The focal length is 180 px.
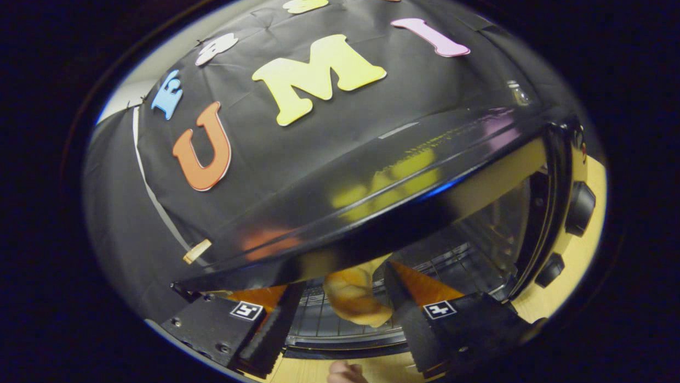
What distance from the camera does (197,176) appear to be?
0.478m

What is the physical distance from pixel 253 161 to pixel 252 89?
0.280 meters

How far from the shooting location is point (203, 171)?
47.3cm

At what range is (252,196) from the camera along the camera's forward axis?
0.475 metres

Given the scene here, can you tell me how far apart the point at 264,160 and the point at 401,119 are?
15.69 inches

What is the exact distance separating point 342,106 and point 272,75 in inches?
10.97

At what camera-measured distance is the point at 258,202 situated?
482 millimetres

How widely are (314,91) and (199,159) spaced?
18.40 inches

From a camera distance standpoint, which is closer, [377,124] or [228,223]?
[377,124]

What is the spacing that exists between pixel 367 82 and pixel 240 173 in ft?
1.535

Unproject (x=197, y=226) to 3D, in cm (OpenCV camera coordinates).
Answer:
(-55.5, 14.7, 50.4)

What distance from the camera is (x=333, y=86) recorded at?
0.412m

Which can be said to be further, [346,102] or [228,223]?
[228,223]

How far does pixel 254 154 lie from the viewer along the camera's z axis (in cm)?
46.3

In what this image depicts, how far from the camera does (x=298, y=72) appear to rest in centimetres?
41.0

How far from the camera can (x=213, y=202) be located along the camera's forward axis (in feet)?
1.595

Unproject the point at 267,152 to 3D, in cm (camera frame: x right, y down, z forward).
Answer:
(-21.0, -12.7, 46.7)

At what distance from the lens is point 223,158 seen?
0.463 meters

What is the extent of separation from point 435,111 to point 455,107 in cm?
7.2

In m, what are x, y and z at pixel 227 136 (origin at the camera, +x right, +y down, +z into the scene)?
(-0.354, -0.199, 0.448)
